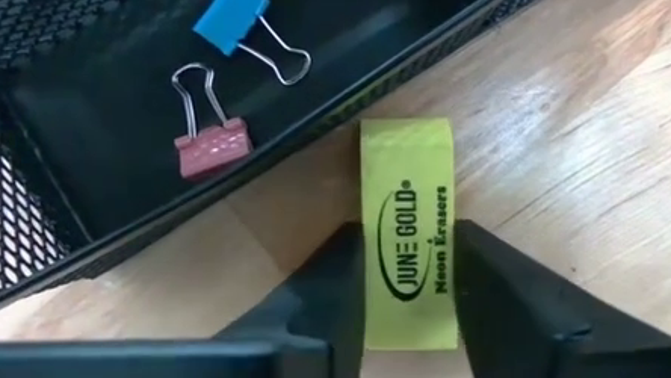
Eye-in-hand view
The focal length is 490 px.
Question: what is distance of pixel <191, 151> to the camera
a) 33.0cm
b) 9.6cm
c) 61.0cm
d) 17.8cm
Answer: b

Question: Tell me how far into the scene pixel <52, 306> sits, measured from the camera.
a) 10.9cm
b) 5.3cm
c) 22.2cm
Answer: a

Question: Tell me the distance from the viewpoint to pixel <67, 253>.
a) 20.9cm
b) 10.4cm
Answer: b

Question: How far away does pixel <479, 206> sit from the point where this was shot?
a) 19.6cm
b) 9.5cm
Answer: b

